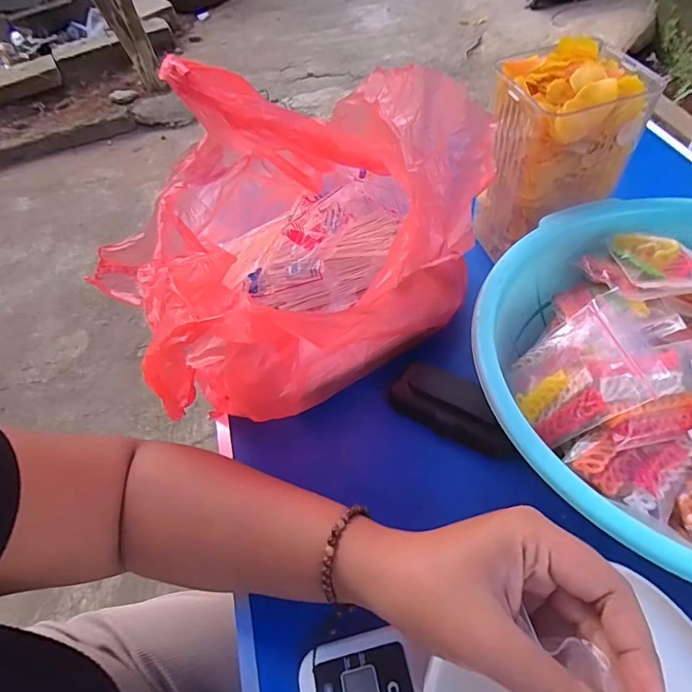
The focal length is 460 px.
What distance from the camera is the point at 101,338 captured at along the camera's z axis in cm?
138.8

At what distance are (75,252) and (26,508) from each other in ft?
5.29

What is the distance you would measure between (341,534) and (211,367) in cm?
21.3

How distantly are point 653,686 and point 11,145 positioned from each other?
2.50 m

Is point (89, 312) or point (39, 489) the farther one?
point (89, 312)

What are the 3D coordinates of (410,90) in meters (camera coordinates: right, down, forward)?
(0.031, -0.123, 0.223)

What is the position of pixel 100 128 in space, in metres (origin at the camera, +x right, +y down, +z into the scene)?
(-1.016, -0.898, 1.922)

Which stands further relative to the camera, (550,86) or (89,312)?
(89,312)

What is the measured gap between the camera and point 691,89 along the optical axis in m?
1.73

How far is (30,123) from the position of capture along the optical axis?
79.38 inches

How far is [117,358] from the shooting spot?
1.32 meters

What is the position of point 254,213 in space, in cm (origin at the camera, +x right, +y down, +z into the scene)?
(-9.3, -13.6, 47.6)

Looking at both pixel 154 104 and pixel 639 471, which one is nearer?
pixel 639 471

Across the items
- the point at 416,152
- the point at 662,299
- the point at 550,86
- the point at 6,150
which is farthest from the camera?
the point at 6,150

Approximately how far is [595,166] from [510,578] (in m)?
0.34

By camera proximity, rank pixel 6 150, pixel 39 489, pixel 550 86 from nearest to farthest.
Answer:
pixel 39 489 → pixel 550 86 → pixel 6 150

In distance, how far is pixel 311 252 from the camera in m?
0.38

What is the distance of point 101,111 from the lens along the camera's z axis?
1.96 m

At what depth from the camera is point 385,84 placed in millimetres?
238

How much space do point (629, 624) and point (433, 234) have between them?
0.19 m

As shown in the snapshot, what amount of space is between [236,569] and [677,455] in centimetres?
27.4

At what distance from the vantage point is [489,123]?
0.22 m

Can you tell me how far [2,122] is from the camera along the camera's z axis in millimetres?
2011
